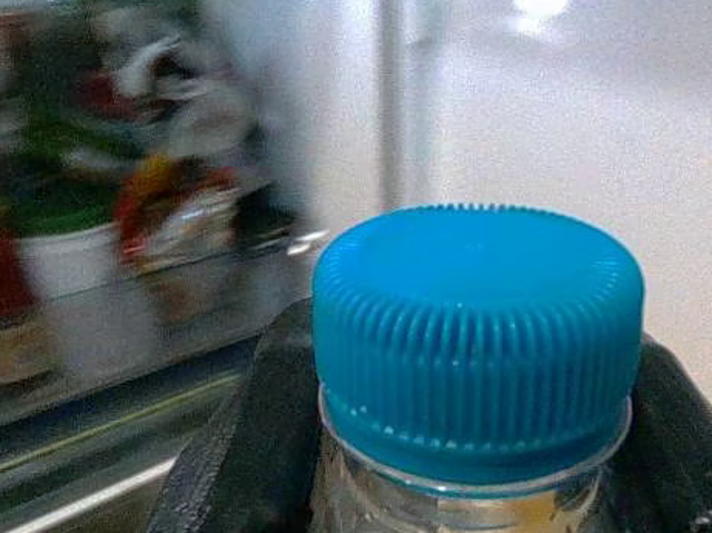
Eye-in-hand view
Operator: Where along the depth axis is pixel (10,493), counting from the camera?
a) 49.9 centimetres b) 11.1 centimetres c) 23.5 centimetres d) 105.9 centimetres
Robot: a
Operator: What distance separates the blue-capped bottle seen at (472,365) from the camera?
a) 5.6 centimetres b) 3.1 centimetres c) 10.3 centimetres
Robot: a
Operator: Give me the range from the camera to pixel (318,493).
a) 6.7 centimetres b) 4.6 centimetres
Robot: a
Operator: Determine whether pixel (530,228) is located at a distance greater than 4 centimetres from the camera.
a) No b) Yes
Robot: b
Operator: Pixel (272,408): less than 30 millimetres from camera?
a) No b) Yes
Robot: a
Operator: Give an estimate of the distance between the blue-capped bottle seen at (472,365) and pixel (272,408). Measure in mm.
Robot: 23 millimetres
